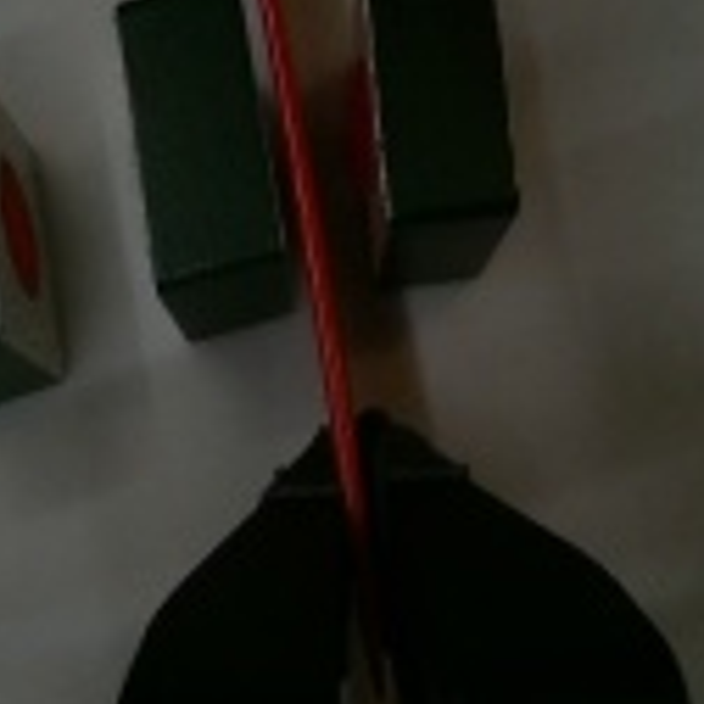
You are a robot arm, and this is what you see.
What's the camera's distance to the sushi roll at x=438, y=108? Reply in plain English.
Maybe 4.6 inches.

What's the distance from my viewpoint to point x=270, y=611? Reply in plain English.
The depth is 3.3 inches.

Is point x=198, y=36 or is point x=69, y=58 the farther one from the camera? Reply in plain English.
Point x=69, y=58 is more distant.

Camera distance of point x=354, y=114? Reply in plain English.
It's about 5.6 inches away.

